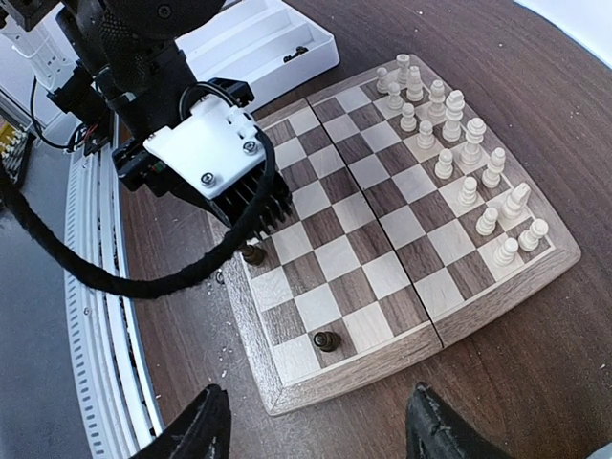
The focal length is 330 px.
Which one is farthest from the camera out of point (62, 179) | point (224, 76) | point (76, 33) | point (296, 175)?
point (62, 179)

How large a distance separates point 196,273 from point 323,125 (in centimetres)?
24.9

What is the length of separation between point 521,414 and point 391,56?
41.9cm

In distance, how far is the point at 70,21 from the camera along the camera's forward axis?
11.9 cm

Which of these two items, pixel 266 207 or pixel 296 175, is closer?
pixel 266 207

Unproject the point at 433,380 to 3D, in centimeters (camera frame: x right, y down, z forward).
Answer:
(9.6, 11.9, 22.2)

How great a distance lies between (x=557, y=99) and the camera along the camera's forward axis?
11.31 inches

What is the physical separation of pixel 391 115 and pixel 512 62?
0.206m

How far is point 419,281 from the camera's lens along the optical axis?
0.233 metres

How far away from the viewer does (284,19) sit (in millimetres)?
458

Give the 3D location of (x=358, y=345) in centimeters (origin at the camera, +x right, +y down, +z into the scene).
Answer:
(3.5, 8.7, 22.6)

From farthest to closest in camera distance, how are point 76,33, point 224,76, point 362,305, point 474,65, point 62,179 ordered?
point 62,179 > point 224,76 > point 474,65 > point 362,305 > point 76,33

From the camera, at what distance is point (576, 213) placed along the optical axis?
23.6 cm

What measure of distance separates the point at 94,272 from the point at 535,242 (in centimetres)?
26.9

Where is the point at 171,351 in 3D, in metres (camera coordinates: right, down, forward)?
(-0.140, 0.125, 0.291)

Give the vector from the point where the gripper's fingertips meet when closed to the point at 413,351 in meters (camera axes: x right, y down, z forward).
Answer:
(0.072, 0.034, 0.121)

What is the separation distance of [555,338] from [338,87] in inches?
12.93

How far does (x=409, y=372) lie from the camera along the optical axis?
0.230 m

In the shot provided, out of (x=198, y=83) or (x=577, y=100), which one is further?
(x=577, y=100)

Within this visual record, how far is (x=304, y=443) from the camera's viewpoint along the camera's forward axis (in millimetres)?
226

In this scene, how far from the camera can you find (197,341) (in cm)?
28.8

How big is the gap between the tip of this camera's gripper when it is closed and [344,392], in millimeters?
141

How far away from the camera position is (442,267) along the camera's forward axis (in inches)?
9.16

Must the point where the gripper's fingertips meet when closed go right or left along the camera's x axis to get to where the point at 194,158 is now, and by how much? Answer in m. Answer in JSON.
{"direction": "left", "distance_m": 0.061}

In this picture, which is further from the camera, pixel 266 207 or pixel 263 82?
pixel 263 82

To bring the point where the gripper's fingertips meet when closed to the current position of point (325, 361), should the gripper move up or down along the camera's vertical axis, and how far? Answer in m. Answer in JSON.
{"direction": "down", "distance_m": 0.045}

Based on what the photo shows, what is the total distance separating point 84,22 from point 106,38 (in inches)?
0.76
